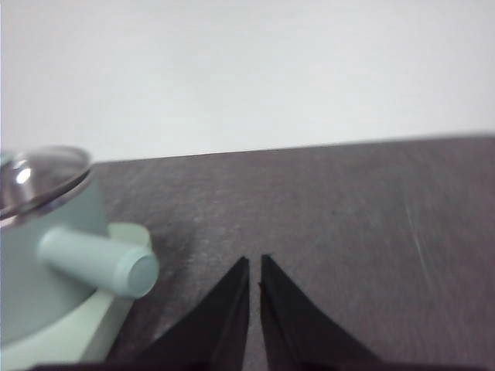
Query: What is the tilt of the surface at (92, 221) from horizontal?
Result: 90 deg.
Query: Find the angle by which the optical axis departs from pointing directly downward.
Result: 66 deg.
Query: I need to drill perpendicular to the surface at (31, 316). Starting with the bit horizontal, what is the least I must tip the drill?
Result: 1 deg.
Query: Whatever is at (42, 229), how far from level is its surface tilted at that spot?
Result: 81 deg.
